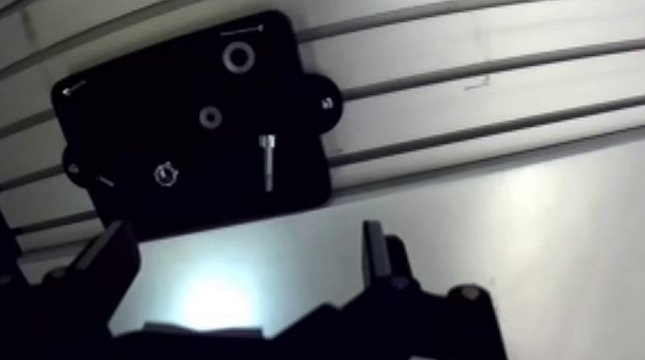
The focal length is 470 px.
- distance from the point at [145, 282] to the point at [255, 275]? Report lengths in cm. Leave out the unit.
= 11
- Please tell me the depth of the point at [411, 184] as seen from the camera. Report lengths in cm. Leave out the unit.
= 36
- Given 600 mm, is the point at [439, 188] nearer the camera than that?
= Yes
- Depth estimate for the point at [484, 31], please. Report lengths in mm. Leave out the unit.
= 315
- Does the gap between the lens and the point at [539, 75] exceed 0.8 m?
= No
